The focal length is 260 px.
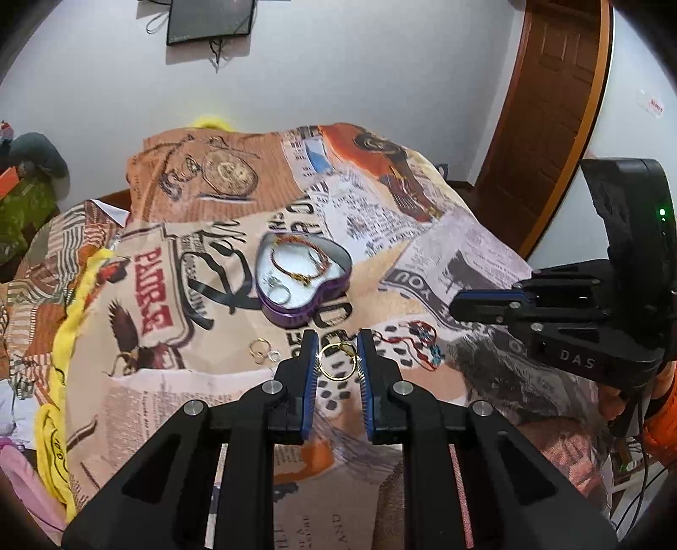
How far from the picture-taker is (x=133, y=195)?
389 millimetres

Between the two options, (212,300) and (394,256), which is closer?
(212,300)

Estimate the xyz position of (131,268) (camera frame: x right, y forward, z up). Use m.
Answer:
(-0.239, 0.230, 0.005)

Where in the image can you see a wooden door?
[550,106]

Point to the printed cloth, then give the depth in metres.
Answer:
(444,271), 0.289 metres

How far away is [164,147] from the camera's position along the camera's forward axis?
0.410 meters

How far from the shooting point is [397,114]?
1403 mm

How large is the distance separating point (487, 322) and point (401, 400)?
0.102m

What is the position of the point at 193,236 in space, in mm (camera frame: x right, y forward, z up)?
(-201, 316, 50)

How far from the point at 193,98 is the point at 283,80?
18.34 inches

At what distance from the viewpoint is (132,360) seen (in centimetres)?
17.6

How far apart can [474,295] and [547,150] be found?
6.486 feet

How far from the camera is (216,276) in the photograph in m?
0.255

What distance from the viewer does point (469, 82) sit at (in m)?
1.338

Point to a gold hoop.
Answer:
(337, 360)

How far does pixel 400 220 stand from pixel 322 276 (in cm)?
15.7

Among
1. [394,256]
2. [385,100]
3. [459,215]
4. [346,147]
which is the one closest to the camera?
[394,256]

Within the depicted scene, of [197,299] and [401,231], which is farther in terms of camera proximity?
[401,231]

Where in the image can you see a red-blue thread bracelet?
(417,343)

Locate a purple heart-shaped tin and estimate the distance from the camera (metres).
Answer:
[296, 313], 0.228 metres

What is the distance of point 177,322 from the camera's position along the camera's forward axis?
0.210 metres

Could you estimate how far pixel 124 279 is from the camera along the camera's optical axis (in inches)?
8.59

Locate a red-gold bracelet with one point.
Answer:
[296, 260]
